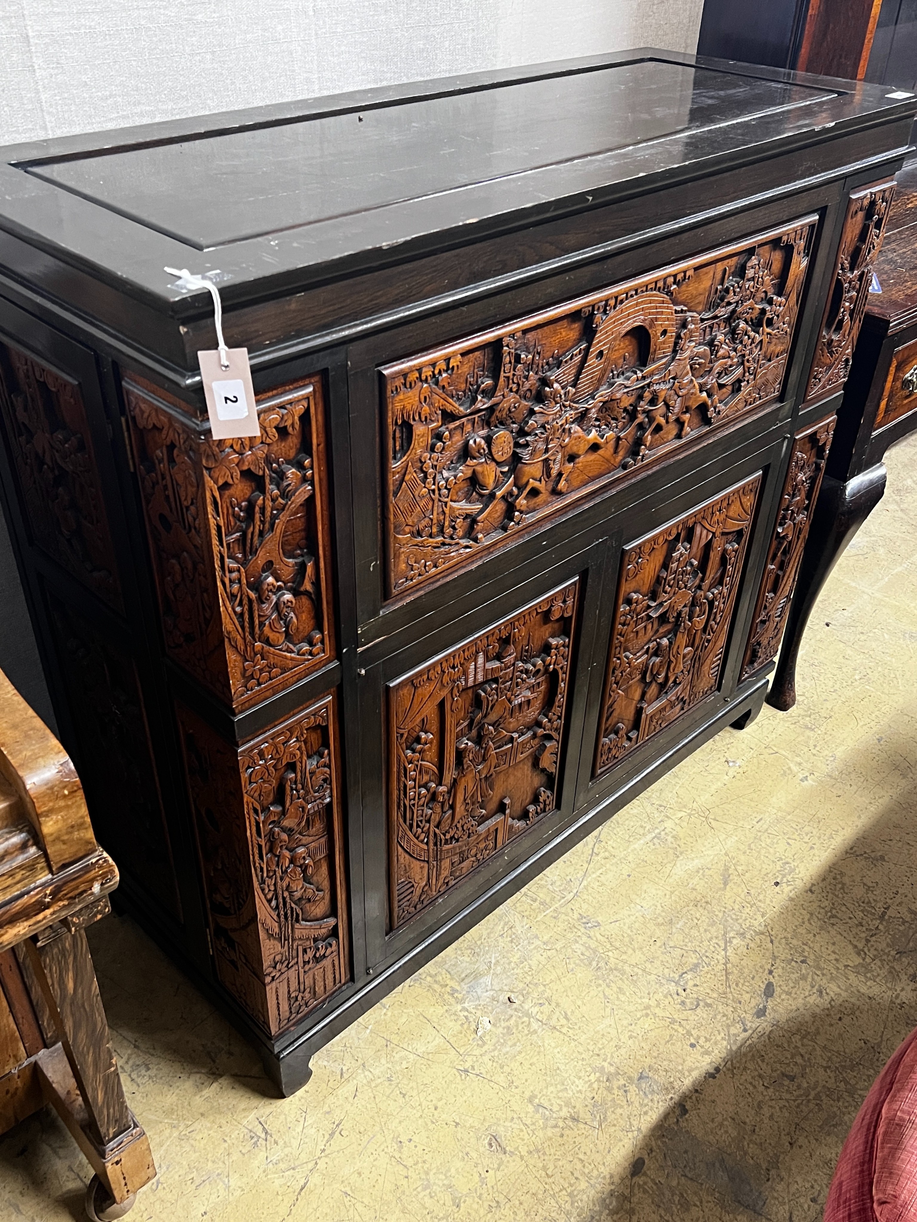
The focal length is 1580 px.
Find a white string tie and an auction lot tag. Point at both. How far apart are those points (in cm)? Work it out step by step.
White string tie: at (215, 306), depth ≈ 127.2 cm
Auction lot tag: at (229, 392), depth ≈ 130.7 cm
Difference across the image ≈ 6.5 cm
Depth difference = 130.7 − 127.2 = 3.5 cm
Straight-line distance = √(difference across the image² + depth difference²) = √(6.5² + 3.5²) = 7.4 cm
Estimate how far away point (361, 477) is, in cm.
146.9
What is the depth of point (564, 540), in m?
1.765
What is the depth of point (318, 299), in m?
1.345
